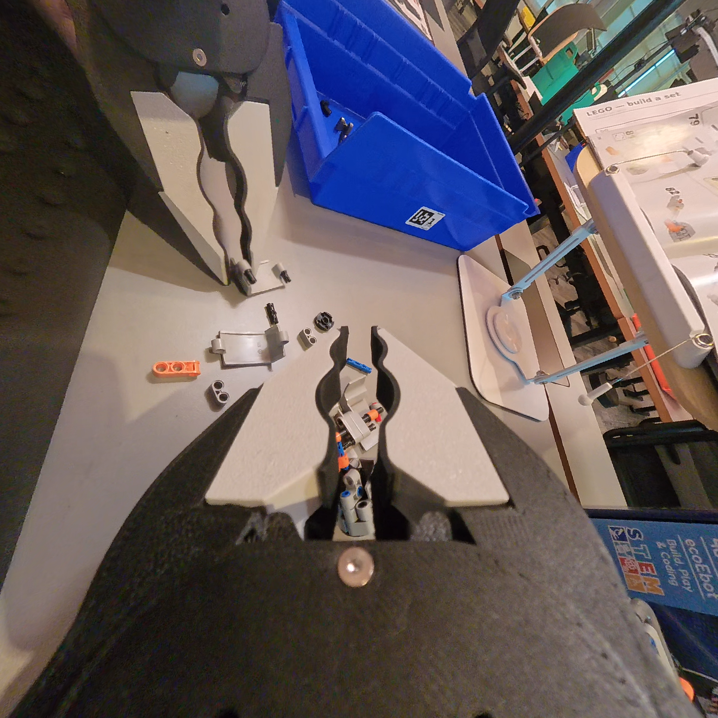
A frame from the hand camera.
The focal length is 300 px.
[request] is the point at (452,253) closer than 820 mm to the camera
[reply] Yes.
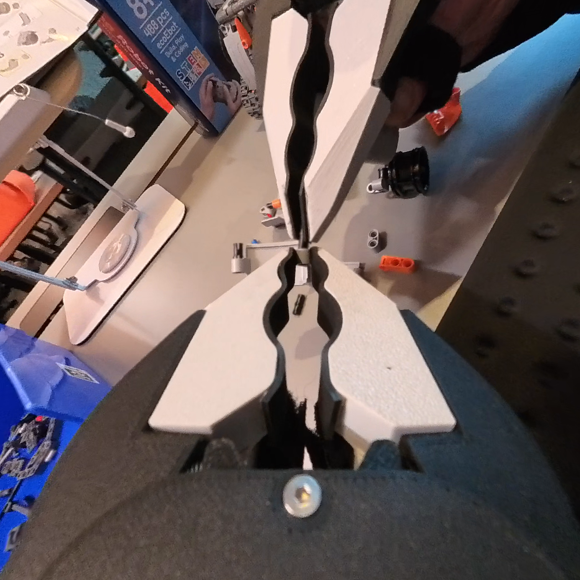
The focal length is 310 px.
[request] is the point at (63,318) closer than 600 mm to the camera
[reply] Yes.
